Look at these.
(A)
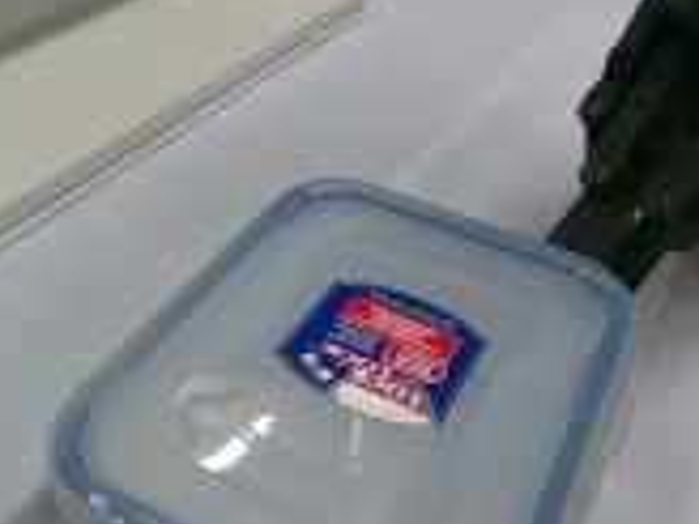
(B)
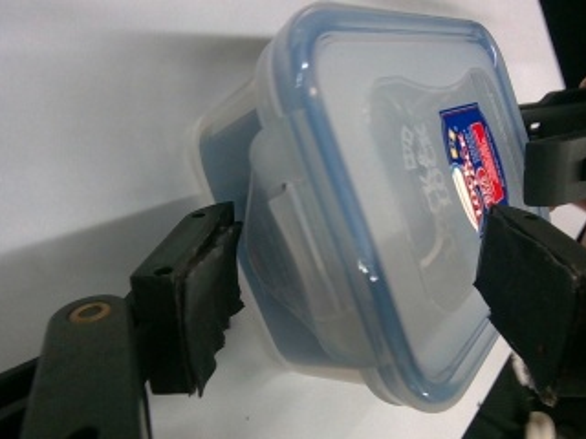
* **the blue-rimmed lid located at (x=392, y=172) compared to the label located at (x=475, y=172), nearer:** The blue-rimmed lid.
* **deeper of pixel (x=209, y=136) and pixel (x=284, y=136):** Pixel (x=209, y=136).
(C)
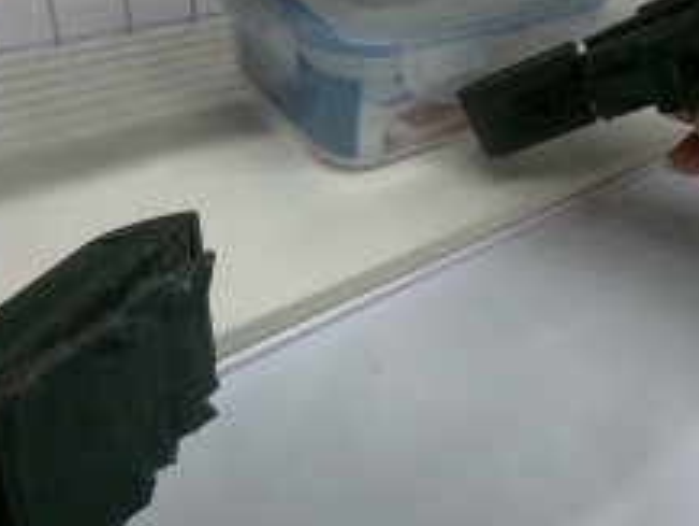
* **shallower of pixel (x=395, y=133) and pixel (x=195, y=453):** Pixel (x=195, y=453).
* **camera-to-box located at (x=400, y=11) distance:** 0.213 meters.
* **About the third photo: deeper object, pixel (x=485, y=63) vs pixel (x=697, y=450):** Pixel (x=485, y=63).
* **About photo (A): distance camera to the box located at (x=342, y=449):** 0.179 meters.
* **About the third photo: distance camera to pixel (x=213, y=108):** 0.258 meters.
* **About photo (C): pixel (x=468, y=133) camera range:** 0.253 meters.
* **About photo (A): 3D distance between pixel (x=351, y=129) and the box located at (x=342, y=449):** 0.218 meters.
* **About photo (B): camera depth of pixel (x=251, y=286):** 0.099 meters.
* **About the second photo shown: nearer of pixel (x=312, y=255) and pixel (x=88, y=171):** Pixel (x=312, y=255).
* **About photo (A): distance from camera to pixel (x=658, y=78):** 0.266 meters.
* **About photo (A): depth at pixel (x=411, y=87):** 0.413 meters.
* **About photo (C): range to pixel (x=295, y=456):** 0.178 meters.
